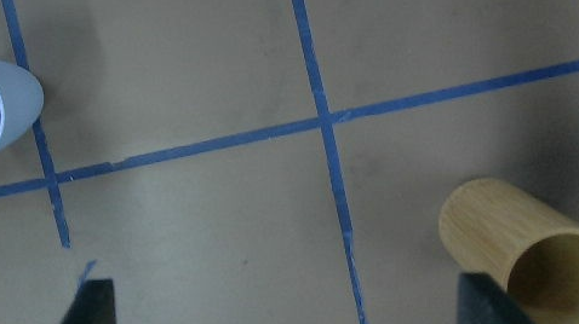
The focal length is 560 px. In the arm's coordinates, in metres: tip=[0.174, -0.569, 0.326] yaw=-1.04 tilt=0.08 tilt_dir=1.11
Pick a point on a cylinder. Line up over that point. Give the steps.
Cylinder: at (562, 272)
Going straight down, the gripper lands at: (273, 141)
Error right in the picture ≈ 0.203 m
Error up in the picture ≈ -0.087 m
Picture right, in the arm's axes = (cos(yaw), sin(yaw)) = (cos(-1.04), sin(-1.04)) = (0.506, -0.862)
Picture up, in the arm's axes = (-sin(yaw), cos(yaw)) = (0.862, 0.506)
Move = error right · picture right + error up · picture up = 0.203 · (0.506, -0.862) + (-0.087) · (0.862, 0.506) = (0.028, -0.219) m
Target = tip + move = (0.174, -0.569) + (0.028, -0.219) = (0.202, -0.788) m
Length of the move = √(0.028² + (-0.219)²) = 0.221 m
Already lined up (within 0.02 m)? 0.221 ≥ 0.02, so no
